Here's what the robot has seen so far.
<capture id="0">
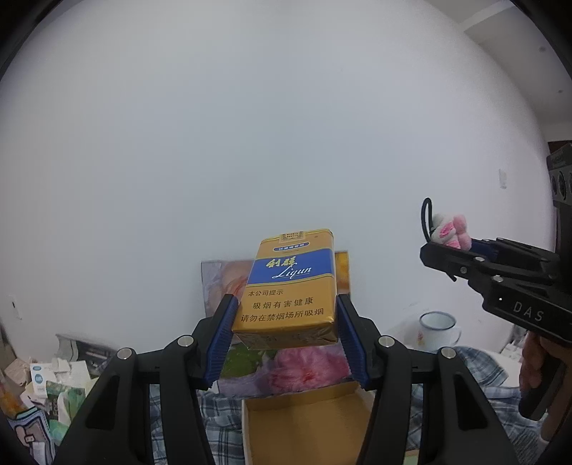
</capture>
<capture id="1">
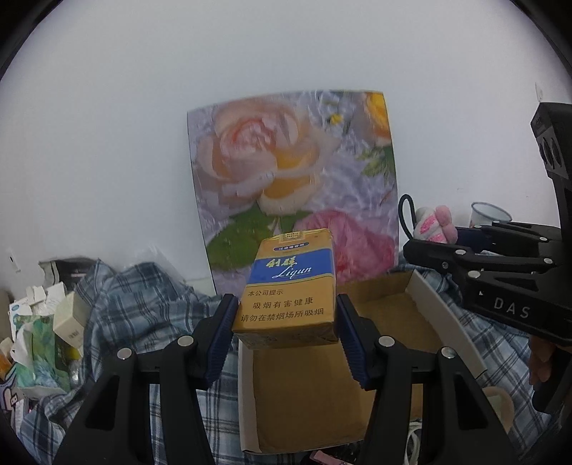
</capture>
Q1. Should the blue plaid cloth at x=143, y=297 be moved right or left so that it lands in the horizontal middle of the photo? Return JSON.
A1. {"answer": "right"}

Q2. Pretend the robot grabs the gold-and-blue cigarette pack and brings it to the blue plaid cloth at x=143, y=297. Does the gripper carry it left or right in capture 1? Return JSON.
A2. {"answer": "left"}

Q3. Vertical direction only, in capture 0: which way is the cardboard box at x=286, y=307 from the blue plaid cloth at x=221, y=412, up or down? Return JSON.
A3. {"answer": "up"}

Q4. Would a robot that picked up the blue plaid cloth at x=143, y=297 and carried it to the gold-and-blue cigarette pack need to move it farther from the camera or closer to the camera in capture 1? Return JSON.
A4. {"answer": "closer"}

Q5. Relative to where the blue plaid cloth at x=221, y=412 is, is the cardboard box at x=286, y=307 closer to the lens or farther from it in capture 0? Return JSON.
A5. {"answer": "closer"}

